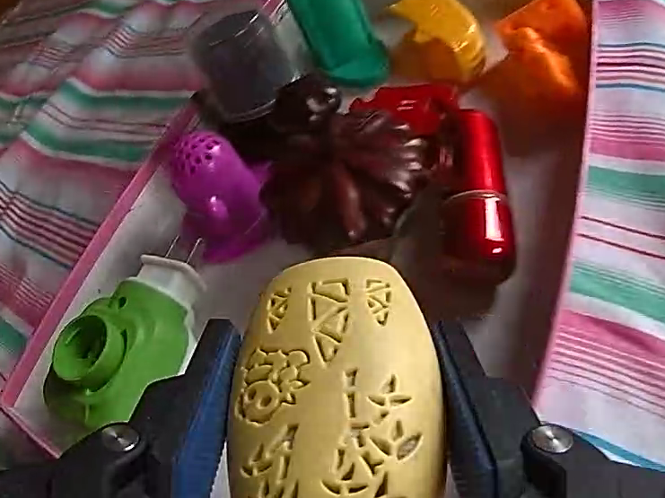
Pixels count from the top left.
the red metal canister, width 2.0cm
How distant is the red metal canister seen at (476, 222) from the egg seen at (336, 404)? 9.7cm
